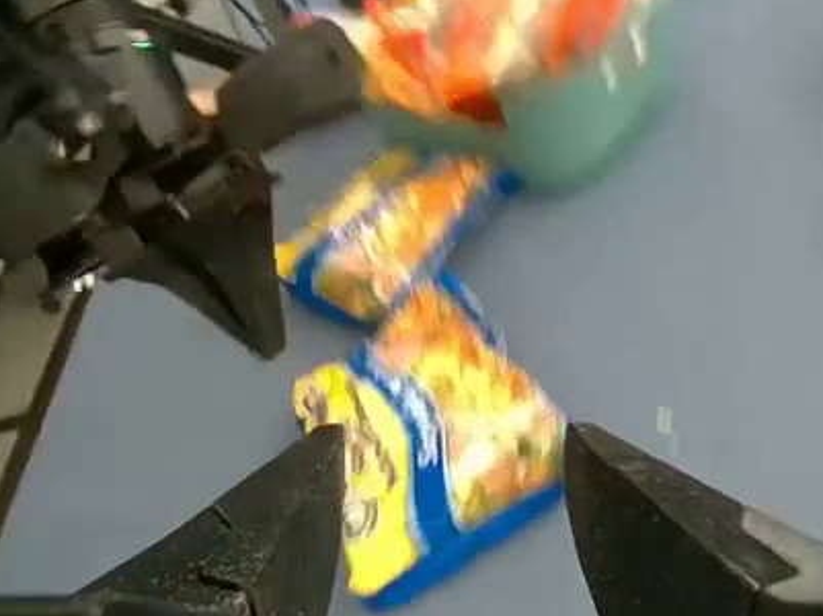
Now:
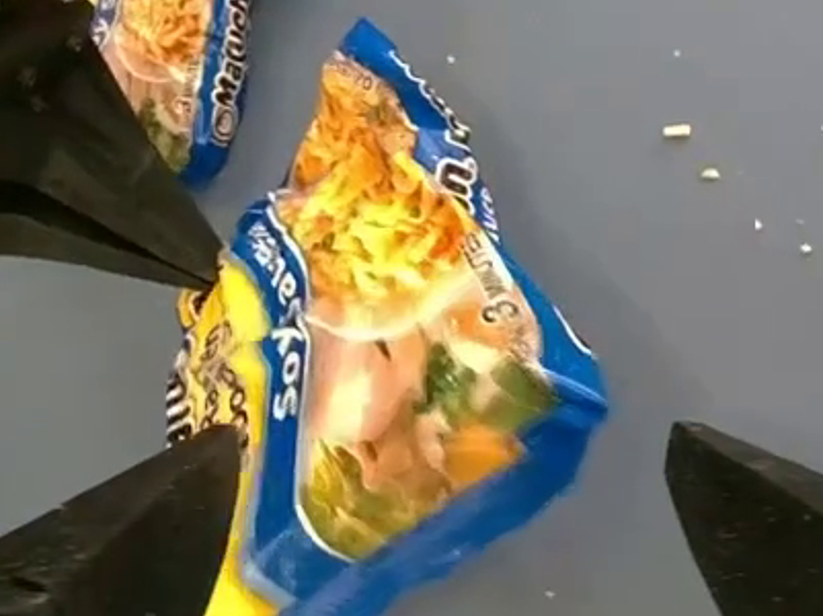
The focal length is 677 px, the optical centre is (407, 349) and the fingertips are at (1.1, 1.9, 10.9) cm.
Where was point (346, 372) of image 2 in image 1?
[473, 445]
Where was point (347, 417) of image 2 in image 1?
[478, 463]
